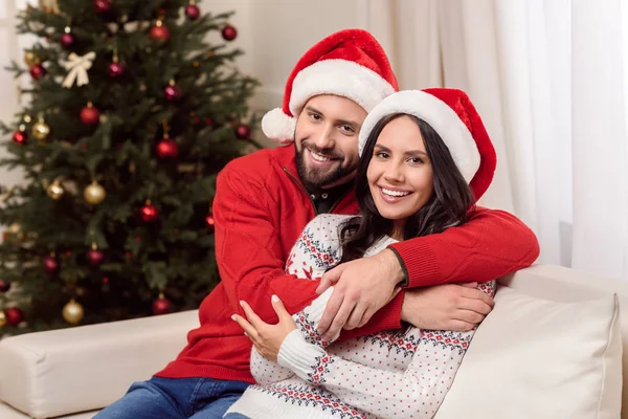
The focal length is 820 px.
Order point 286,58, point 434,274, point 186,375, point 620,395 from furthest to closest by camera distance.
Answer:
point 286,58
point 186,375
point 434,274
point 620,395

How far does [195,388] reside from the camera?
196 centimetres

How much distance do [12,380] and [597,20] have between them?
6.03 feet

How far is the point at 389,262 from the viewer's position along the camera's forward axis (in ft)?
5.37

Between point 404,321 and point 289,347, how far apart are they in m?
0.25

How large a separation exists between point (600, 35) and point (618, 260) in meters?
0.58

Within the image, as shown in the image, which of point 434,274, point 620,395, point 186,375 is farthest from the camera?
point 186,375

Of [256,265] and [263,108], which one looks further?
[263,108]

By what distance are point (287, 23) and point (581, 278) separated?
2.68 metres

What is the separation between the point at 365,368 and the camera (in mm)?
1603

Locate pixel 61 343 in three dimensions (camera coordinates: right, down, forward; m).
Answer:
(-0.70, 0.37, 2.28)

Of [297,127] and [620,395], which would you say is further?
[297,127]

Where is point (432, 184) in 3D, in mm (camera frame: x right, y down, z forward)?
(250, -52, 1730)

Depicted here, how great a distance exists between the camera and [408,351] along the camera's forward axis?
1.67m

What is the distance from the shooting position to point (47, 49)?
334 centimetres

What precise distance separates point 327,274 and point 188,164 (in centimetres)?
194

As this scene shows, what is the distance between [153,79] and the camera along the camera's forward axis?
3301 mm

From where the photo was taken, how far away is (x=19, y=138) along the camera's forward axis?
3363mm

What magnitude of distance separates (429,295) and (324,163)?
0.50 metres

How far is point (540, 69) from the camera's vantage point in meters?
2.44

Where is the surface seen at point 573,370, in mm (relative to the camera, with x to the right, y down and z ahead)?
(431, 268, 1372)

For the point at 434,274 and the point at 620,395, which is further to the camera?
the point at 434,274

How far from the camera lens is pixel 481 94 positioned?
2.58 metres
